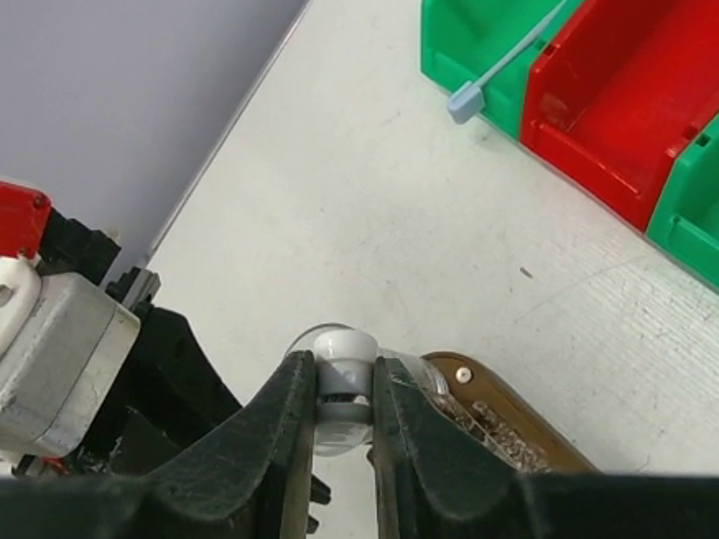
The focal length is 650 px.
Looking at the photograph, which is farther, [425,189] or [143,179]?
[143,179]

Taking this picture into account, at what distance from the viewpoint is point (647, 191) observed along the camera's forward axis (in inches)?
15.94

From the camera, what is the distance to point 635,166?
1.506 feet

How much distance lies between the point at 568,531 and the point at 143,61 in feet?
2.467

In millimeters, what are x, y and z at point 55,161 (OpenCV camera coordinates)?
(-332, -117, 704)

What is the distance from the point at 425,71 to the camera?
1.814ft

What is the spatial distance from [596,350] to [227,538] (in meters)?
0.443

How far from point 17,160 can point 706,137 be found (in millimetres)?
639

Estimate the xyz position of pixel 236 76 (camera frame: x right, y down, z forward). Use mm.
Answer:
(-148, -231, 781)

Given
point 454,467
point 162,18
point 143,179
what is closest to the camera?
point 454,467

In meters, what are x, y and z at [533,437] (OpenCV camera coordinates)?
(0.117, 0.113, 0.430)

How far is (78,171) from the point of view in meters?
0.726

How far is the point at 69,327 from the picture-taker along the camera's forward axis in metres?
0.159

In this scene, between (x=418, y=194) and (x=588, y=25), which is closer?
(x=588, y=25)

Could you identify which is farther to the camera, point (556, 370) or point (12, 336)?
point (556, 370)

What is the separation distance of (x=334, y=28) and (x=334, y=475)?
44.6 cm

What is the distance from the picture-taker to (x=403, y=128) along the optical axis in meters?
0.593

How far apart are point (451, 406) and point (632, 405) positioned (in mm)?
122

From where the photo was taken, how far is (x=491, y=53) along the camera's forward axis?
554 mm

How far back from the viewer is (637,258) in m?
0.448

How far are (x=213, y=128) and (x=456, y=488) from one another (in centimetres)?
78.0

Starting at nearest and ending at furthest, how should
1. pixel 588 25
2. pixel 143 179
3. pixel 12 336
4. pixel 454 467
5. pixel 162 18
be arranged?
pixel 454 467, pixel 12 336, pixel 588 25, pixel 162 18, pixel 143 179

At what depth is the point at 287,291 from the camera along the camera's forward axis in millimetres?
631
